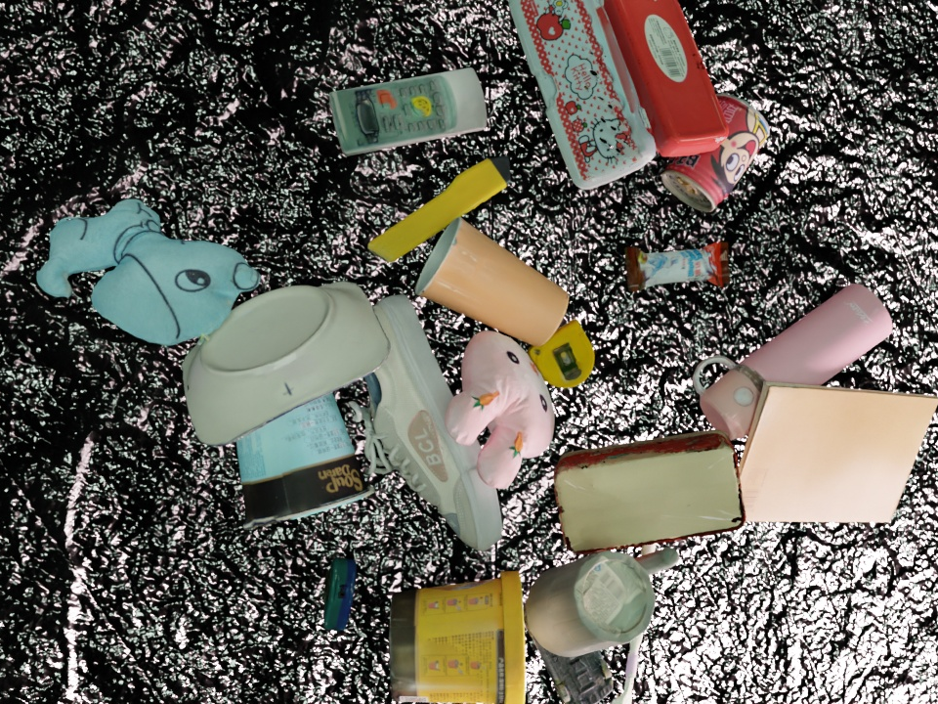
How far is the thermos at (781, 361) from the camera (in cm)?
88.9
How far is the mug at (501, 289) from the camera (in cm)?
80.6
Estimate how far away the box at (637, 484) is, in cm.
82.5
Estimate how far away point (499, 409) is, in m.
0.750
